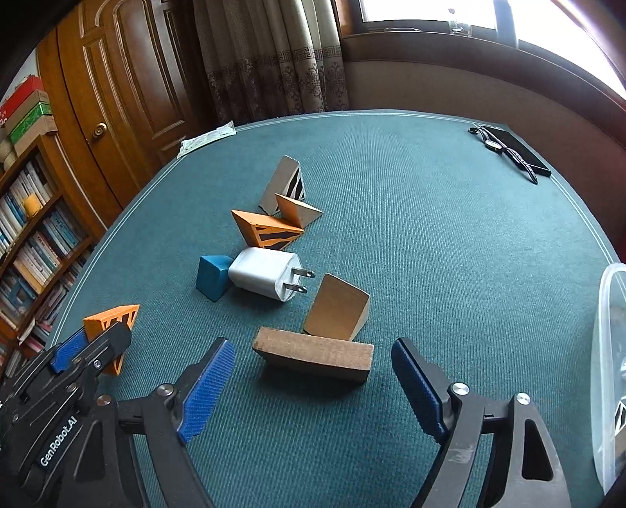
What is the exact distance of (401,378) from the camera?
9.8 centimetres

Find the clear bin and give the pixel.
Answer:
(610, 352)

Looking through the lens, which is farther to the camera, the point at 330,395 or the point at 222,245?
the point at 222,245

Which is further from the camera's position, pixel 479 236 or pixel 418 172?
pixel 418 172

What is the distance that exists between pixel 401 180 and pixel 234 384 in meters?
0.240

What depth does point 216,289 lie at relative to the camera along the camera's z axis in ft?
0.549

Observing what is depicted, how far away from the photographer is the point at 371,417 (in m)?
0.107

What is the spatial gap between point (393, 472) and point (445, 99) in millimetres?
815

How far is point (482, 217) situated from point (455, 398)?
7.33 inches

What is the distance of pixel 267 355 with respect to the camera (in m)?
0.117

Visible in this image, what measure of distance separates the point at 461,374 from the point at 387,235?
0.388 feet

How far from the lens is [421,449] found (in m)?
0.090

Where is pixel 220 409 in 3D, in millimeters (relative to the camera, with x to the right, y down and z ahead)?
(-57, 81, 120)

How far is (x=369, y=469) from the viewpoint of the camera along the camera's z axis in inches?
3.51

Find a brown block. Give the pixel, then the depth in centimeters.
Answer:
(313, 354), 10.8 centimeters

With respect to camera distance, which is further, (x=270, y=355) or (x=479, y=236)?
(x=479, y=236)

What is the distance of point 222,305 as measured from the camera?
0.168 metres

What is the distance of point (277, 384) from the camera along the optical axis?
12.7cm

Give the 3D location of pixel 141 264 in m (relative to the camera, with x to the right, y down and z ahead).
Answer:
(-0.192, -0.011, 0.219)
